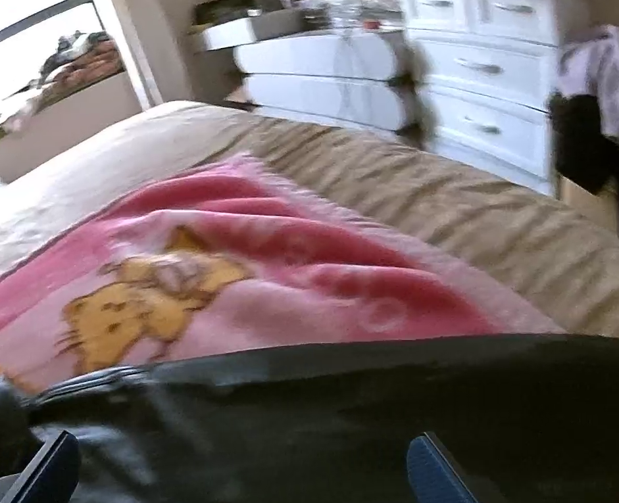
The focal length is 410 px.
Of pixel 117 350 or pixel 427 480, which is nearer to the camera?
pixel 427 480

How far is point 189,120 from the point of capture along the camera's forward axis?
1079 millimetres

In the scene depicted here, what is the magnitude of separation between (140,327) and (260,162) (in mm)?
332

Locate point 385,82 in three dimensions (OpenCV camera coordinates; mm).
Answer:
(283, -606, 1340)

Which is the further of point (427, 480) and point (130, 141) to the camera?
point (130, 141)

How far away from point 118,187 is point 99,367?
0.54m

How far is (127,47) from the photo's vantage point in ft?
7.08

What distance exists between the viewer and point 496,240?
378mm

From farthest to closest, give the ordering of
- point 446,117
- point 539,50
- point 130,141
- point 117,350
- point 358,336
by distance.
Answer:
point 446,117
point 130,141
point 539,50
point 117,350
point 358,336

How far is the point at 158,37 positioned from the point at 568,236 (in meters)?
2.61

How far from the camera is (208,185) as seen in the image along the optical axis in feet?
1.83

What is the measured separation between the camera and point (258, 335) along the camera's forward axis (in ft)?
1.04

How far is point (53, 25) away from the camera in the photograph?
2323mm

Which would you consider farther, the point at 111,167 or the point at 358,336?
the point at 111,167

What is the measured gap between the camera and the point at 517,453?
0.587ft

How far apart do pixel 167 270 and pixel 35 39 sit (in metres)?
3.13

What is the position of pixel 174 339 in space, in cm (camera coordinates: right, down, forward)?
(-11.9, 7.7, 33.8)

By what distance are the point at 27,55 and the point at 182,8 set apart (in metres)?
1.25

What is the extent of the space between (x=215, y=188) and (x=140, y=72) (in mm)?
2222

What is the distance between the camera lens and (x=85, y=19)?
8.065 feet

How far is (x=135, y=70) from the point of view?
2253mm

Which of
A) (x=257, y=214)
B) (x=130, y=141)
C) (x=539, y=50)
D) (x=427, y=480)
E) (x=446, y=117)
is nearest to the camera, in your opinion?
(x=427, y=480)

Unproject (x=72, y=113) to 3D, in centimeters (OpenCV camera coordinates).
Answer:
(-149.4, -98.9, 223.5)
